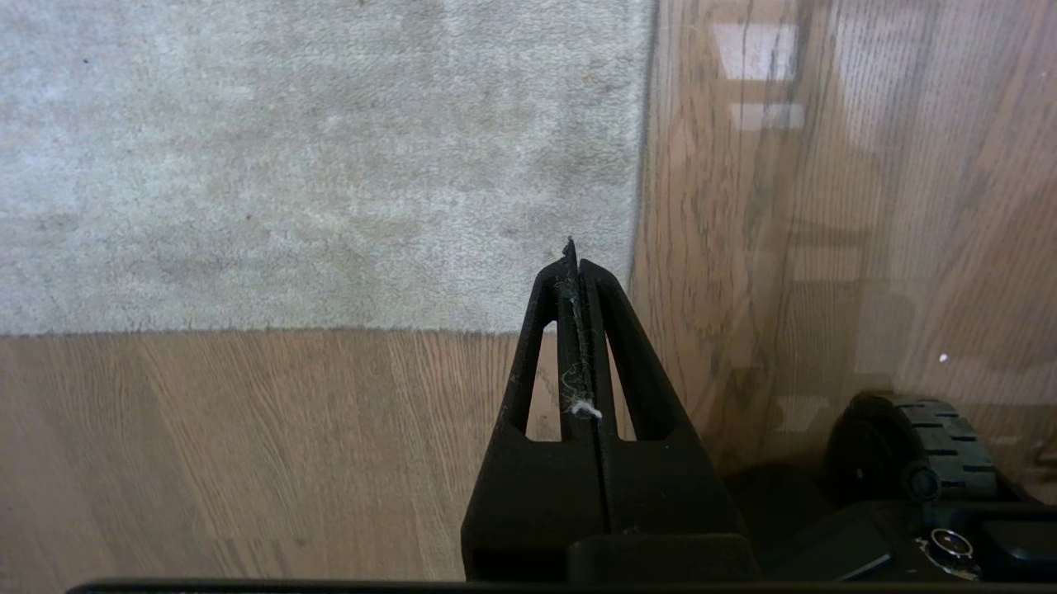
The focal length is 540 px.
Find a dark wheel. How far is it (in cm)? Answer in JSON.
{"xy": [897, 431], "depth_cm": 45.4}
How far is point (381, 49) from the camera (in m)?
0.405
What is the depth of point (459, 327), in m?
0.484
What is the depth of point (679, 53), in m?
0.412
